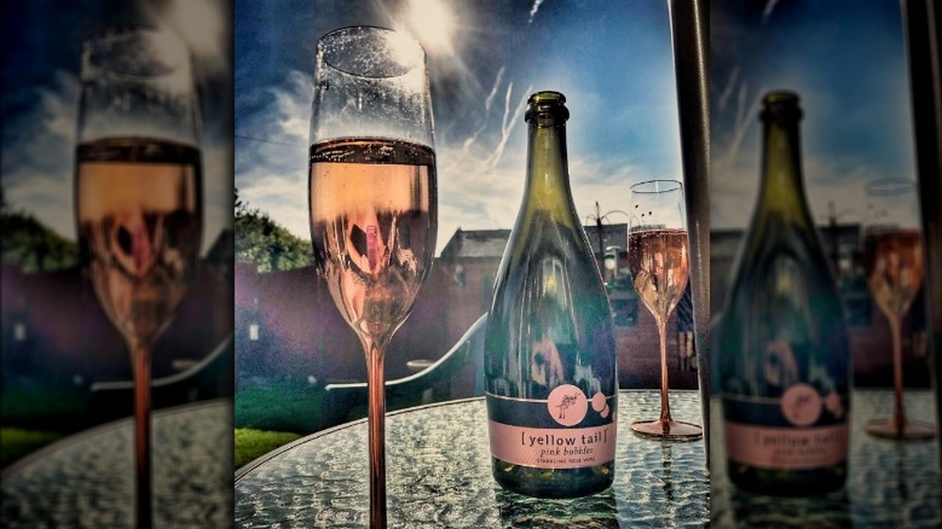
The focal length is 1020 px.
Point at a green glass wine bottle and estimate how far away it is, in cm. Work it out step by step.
Pixel: (549, 334)
Endpoints: (544, 91), (555, 495)
Size in the image = √((555 - 544)² + (495 - 91)²) = 404 px
Actual size ≈ 30.5 cm
Depth = focal length × actual size / size in the image = 1020 × 30.5 / 404 = 77.0 cm
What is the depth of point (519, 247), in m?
0.803
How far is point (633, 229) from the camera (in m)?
0.827
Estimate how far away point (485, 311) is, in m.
0.815
